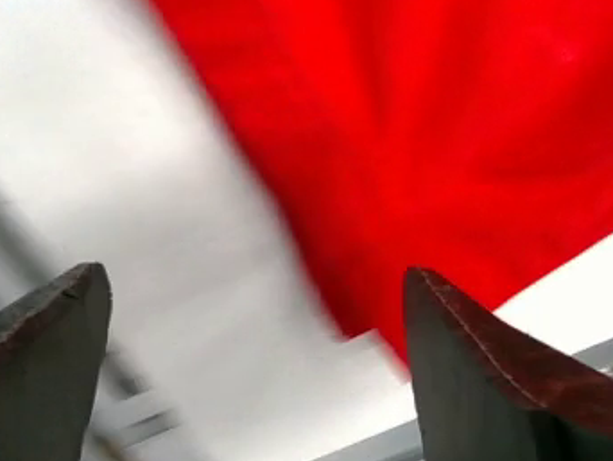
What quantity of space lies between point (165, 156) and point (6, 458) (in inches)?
3.43

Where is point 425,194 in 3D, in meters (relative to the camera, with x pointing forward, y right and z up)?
(0.186, 0.031, 0.009)

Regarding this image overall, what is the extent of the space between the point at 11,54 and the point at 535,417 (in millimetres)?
132

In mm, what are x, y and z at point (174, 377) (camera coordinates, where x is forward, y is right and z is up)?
(207, -39, -43)

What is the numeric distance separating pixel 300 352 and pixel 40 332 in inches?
4.12

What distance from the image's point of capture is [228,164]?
0.570 feet

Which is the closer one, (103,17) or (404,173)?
(103,17)

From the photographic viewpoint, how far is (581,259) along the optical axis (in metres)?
0.203

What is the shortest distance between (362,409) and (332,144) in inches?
3.58

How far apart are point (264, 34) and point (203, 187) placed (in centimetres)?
4.1

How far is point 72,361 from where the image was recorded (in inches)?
5.08

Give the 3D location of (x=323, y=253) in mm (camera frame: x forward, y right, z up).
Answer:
(191, 4, -6)

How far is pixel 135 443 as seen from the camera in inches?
8.91

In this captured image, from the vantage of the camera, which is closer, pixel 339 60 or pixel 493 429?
pixel 493 429

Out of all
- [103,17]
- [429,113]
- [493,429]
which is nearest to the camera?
[493,429]

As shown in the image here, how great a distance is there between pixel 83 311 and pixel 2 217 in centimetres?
5.4

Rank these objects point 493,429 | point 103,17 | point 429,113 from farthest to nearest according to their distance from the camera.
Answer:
point 429,113
point 103,17
point 493,429

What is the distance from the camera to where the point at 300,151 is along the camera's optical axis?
0.572ft

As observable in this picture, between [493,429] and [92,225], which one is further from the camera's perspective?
[92,225]

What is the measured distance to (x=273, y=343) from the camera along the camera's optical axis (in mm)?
204

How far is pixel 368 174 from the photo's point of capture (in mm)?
181

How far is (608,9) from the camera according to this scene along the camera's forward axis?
0.166 m

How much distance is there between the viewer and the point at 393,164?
0.591 feet
